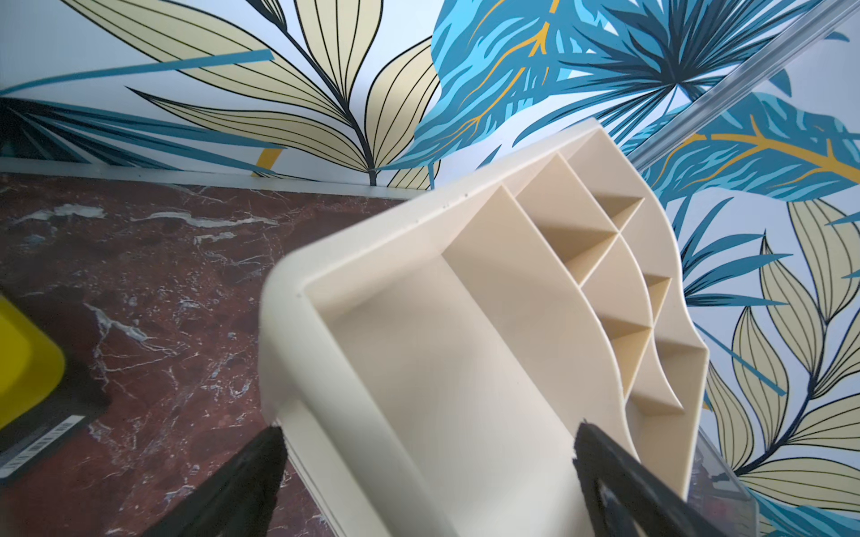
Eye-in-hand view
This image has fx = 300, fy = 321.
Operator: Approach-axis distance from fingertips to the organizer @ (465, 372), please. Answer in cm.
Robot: roughly 3.6 centimetres
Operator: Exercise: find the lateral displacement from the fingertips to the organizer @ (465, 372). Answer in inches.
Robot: right 0.6 inches
